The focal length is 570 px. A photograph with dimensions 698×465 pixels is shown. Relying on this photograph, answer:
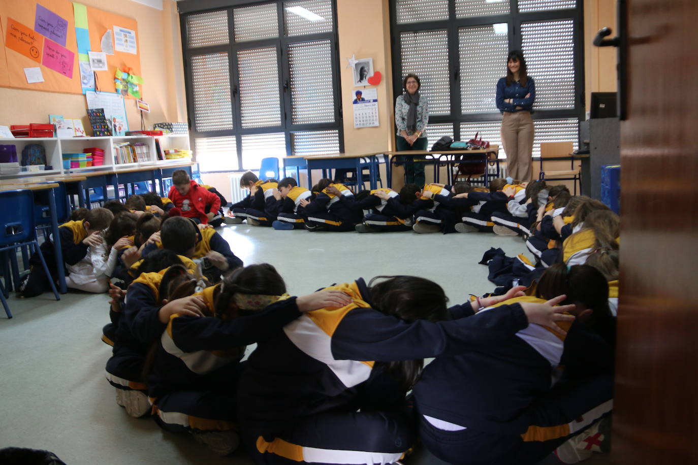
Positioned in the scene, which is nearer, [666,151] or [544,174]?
[666,151]

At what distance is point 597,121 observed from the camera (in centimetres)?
428

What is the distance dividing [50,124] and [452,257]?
181 inches

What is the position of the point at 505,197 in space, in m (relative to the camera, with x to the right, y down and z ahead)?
(1.34, -0.30, 4.90)

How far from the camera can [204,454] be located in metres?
1.65

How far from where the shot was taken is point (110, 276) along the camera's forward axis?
3.62m

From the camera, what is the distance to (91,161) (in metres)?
6.84

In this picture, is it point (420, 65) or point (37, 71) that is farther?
point (420, 65)

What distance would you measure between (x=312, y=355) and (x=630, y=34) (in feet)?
3.15

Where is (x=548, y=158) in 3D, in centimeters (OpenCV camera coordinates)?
(246, -92, 702)

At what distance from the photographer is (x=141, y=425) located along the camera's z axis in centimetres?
186

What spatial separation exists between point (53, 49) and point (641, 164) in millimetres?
7171

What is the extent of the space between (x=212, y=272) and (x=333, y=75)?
5.49m

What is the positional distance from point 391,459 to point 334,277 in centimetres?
228

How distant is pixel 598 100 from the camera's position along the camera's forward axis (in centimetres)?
465

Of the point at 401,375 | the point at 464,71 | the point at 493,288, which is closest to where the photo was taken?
the point at 401,375

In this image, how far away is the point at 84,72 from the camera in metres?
7.05

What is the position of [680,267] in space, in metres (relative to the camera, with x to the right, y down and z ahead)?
(0.42, 0.04, 0.71)

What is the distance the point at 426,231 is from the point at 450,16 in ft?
11.8

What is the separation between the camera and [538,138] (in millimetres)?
7469

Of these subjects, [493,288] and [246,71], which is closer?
[493,288]

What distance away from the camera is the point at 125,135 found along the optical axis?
7410 mm

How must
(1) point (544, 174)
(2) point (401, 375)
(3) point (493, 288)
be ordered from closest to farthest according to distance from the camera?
(2) point (401, 375) → (3) point (493, 288) → (1) point (544, 174)
